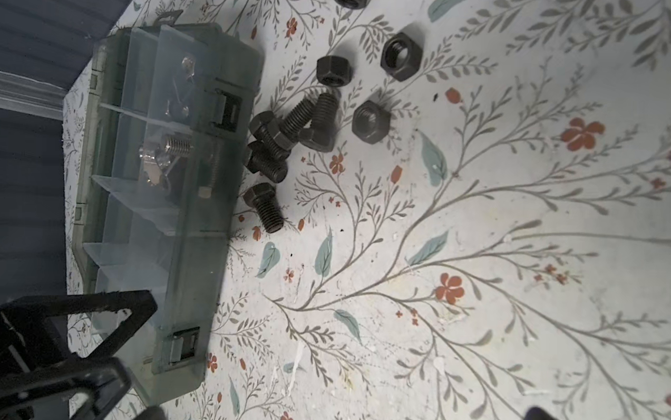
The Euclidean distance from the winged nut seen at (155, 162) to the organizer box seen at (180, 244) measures 7.4 cm.
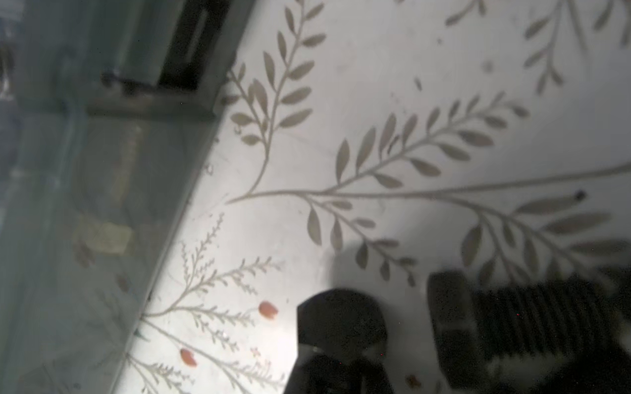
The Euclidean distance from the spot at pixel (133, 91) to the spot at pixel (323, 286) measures 6.7 cm.
